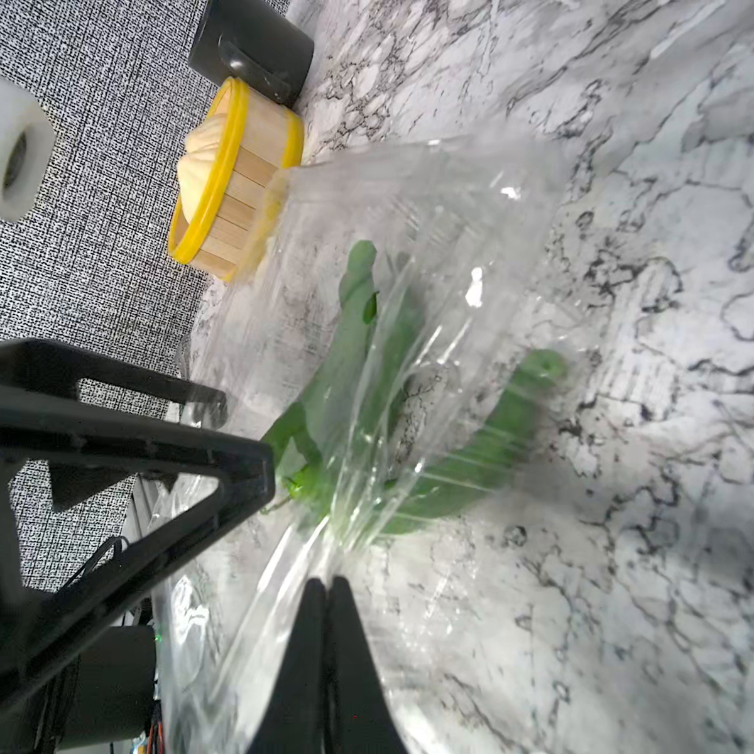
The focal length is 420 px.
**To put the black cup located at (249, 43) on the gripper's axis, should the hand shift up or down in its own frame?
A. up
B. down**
A

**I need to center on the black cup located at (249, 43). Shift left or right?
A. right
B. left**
B

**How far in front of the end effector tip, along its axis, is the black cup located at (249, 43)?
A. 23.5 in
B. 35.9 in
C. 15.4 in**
C

